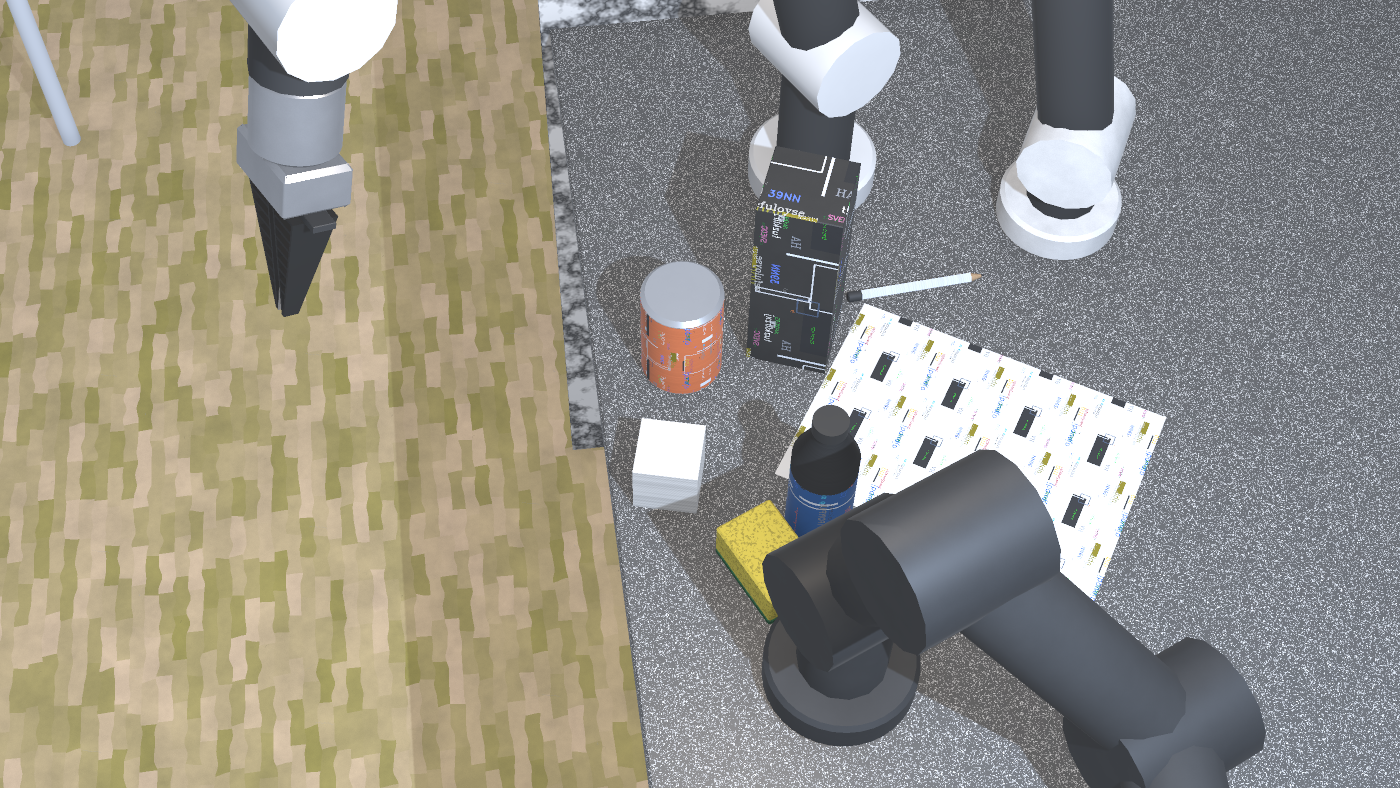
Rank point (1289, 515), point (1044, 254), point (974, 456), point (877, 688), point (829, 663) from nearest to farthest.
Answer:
point (974, 456) → point (829, 663) → point (877, 688) → point (1289, 515) → point (1044, 254)

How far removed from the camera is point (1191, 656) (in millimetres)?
1336

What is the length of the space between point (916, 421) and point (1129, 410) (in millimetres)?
196

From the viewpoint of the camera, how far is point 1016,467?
1186 mm

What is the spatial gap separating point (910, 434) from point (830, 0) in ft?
1.283

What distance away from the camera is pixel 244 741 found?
2369 mm

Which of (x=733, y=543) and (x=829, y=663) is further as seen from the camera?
(x=733, y=543)

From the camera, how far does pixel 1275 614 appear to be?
156.6 cm

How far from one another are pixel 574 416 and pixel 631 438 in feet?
2.972

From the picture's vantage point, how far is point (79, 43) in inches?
120.19

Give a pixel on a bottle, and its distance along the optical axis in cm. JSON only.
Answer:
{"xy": [822, 471], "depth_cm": 148.5}

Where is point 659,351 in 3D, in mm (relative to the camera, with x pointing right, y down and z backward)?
(-36, -38, -1631)

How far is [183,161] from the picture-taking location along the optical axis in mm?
2913

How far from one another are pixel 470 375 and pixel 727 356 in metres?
1.051

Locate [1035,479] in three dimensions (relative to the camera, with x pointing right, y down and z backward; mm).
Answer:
(298, 76, -1637)

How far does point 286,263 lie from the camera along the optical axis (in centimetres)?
143.3

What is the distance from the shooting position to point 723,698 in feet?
4.968

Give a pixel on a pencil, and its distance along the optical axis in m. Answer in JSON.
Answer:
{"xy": [911, 286], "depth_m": 1.744}

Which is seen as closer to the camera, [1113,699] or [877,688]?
[1113,699]
